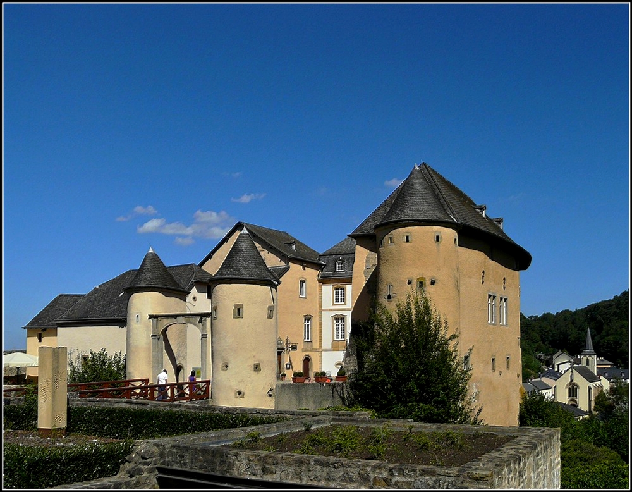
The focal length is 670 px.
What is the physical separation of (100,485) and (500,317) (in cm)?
2339

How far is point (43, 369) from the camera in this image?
15.6m

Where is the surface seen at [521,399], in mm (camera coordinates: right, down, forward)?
(10220, 7669, 33406)

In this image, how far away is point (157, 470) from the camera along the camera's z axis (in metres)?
10.9

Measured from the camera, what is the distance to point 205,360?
2969 centimetres

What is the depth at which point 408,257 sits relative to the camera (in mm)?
24266

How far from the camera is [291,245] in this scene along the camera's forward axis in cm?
4384

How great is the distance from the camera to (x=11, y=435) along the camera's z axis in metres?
16.7

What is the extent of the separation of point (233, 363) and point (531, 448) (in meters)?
15.2

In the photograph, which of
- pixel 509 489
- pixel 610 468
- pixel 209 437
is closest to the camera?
pixel 509 489

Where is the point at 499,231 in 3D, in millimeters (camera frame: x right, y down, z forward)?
(8328, -674, 30406)

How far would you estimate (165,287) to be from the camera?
32.5 m

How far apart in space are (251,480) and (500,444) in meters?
4.75

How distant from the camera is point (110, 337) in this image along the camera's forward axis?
3781 cm

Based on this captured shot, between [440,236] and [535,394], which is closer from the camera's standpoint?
[440,236]

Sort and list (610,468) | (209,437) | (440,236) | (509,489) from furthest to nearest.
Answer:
(610,468) → (440,236) → (209,437) → (509,489)

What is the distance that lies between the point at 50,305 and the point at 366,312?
84.1 ft

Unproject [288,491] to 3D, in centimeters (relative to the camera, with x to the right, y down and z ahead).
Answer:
(-39, 349, 955)

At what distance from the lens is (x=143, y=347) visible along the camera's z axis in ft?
104

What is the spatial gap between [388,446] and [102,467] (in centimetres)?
480

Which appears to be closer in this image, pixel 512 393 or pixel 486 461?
pixel 486 461

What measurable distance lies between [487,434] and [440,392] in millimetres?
8392

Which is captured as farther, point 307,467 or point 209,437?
point 209,437
